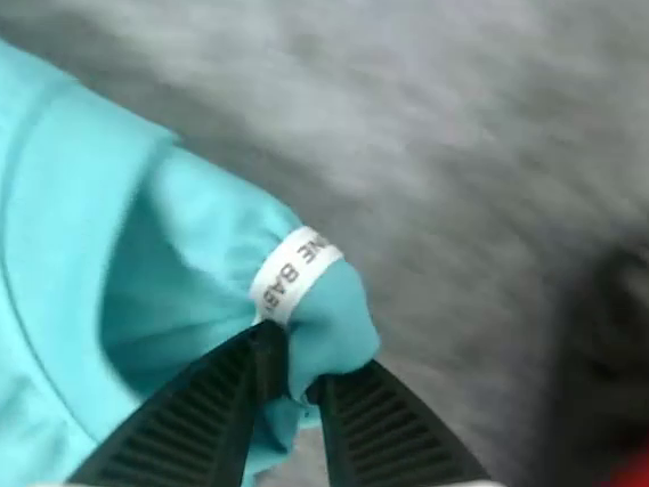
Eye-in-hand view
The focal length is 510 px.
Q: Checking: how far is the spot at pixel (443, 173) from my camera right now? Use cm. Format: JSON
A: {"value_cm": 11.8}
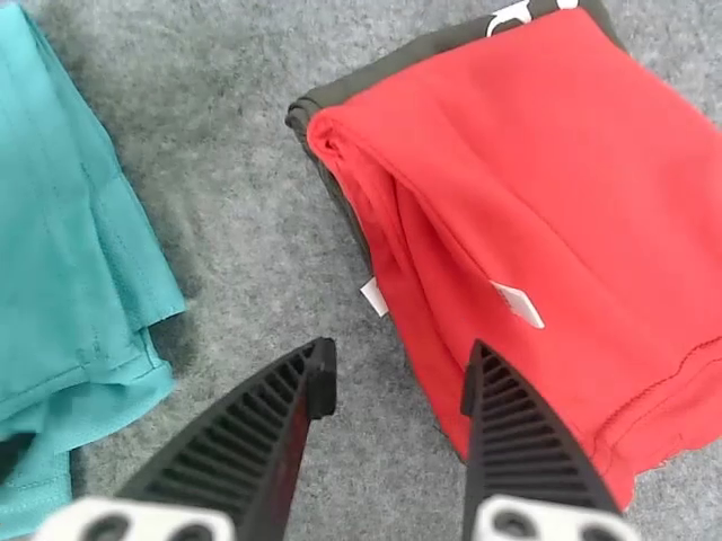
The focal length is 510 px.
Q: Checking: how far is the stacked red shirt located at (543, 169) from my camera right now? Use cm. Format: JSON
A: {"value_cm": 18.2}
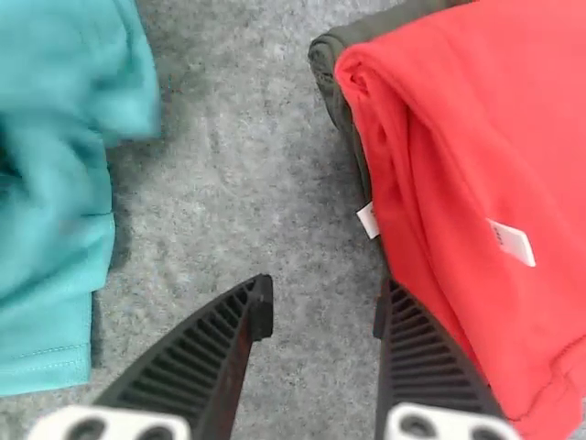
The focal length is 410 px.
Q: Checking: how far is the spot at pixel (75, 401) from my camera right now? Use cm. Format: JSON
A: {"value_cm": 19.0}
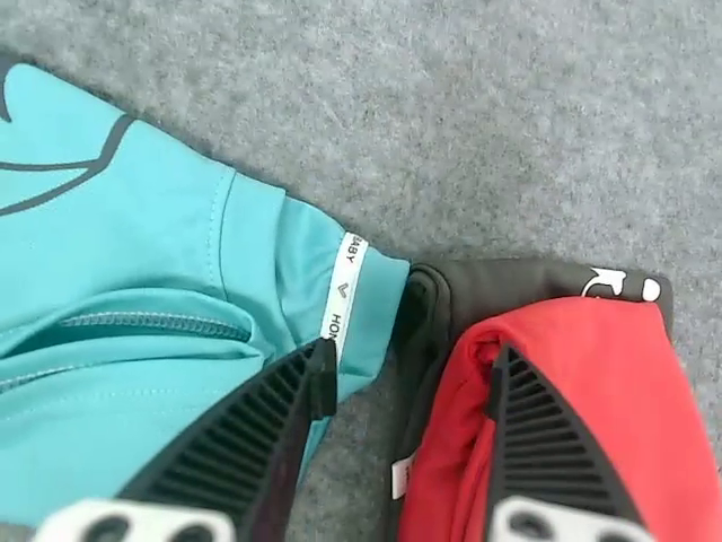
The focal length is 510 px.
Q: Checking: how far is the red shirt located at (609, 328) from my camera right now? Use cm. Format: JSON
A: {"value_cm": 21.3}
